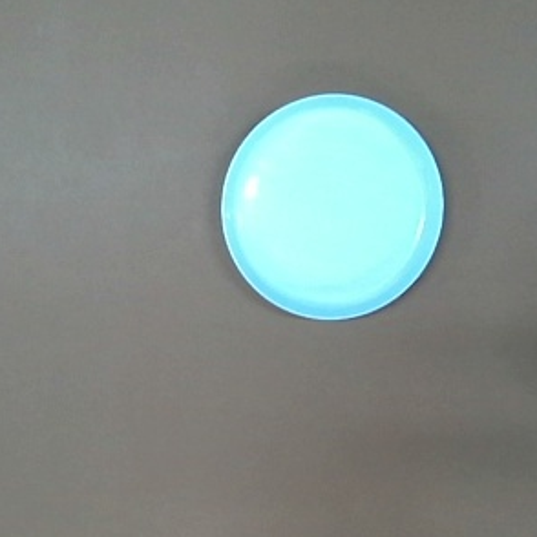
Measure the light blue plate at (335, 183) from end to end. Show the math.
Physical size ≈ 18.5 cm
Opposite edges: (332, 95), (332, 318)
Size in the image = 318 - 95 = 223 px
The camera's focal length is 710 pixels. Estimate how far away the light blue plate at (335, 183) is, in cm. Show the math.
Distance from the camera = focal length · physical size / size in the image = 710 · 18.5 / 223 = 58.9 cm
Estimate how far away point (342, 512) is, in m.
0.666
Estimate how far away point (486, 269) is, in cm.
61.6
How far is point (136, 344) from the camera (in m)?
0.644
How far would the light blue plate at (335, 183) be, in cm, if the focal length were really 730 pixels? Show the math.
Distance from the camera = focal length · physical size / size in the image = 730 · 18.5 / 223 = 60.6 cm
